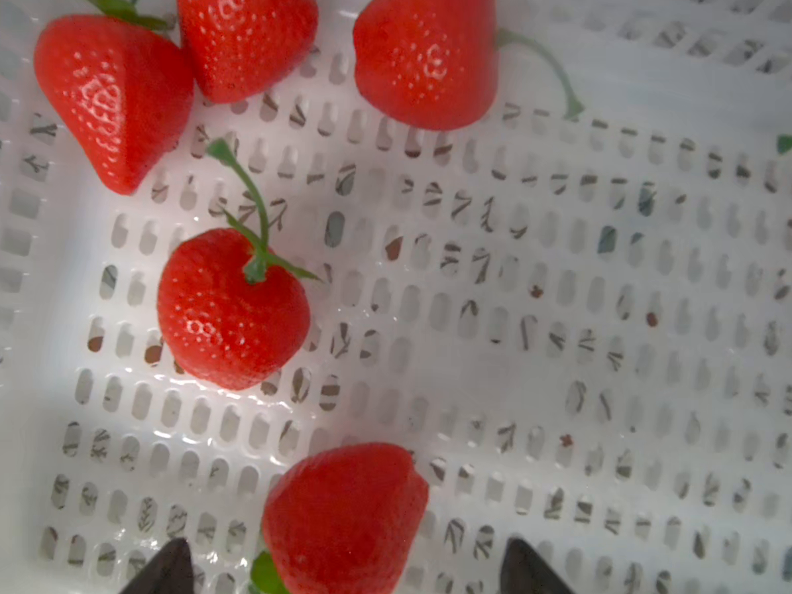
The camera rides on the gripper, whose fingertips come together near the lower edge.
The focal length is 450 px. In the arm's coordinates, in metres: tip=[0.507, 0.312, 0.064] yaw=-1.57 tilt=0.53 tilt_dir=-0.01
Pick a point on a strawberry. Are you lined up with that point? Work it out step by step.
Strawberry: pixel (246, 2)
Where the gripper would land: (354, 543)
Error right in the picture ≈ -0.027 m
Error up in the picture ≈ 0.123 m
Picture right, in the arm's axes = (cos(yaw), sin(yaw)) = (cos(-1.57), sin(-1.57)) = (0.001, -1.000)
Picture up, in the arm's axes = (-sin(yaw), cos(yaw)) = (1.000, 0.001)
Move = error right × picture right + error up × picture up = -0.027 × (0.001, -1.000) + 0.123 × (1.000, 0.001) = (0.123, 0.027) m
New position = tip + move = (0.507, 0.312) + (0.123, 0.027) = (0.630, 0.339) m
Distance to move = √(0.123² + 0.027²) = 0.126 m
Lined up (within 0.02 m)? 0.126 ≥ 0.02, so no
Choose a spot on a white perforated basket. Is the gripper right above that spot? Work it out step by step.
White perforated basket: pixel (618, 309)
Where the gripper would land: (354, 543)
Error right in the picture ≈ 0.083 m
Error up in the picture ≈ 0.055 m
Picture right, in the arm's axes = (cos(yaw), sin(yaw)) = (cos(-1.57), sin(-1.57)) = (0.001, -1.000)
Picture up, in the arm's axes = (-sin(yaw), cos(yaw)) = (1.000, 0.001)
Move = error right × picture right + error up × picture up = 0.083 × (0.001, -1.000) + 0.055 × (1.000, 0.001) = (0.055, -0.083) m
New position = tip + move = (0.507, 0.312) + (0.055, -0.083) = (0.562, 0.229) m
Distance to move = √(0.055² + (-0.083)²) = 0.100 m
Lined up (within 0.02 m)? 0.100 ≥ 0.02, so no
